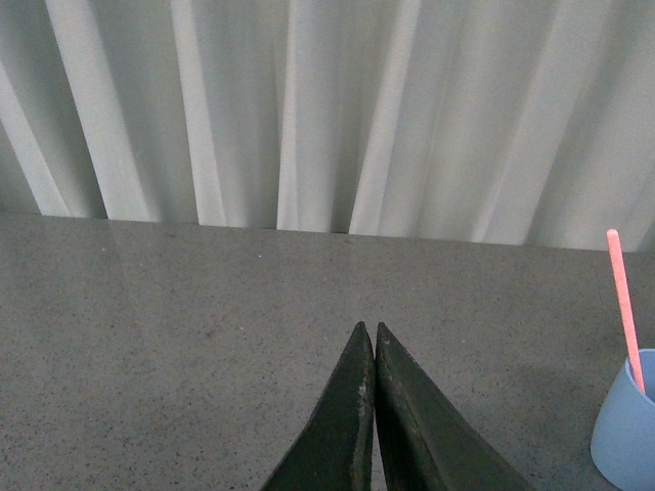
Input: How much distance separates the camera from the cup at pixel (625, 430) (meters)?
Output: The cup at pixel (625, 430) sits about 0.312 meters away.
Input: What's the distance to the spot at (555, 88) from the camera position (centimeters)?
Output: Somewhere near 53.3 centimeters.
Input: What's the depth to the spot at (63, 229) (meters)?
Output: I'd say 0.664 meters.
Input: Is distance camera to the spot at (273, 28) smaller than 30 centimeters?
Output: No
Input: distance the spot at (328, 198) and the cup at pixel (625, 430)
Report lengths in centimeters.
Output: I'd say 44.8 centimeters.
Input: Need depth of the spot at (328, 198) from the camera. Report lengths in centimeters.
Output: Its depth is about 62.9 centimeters.
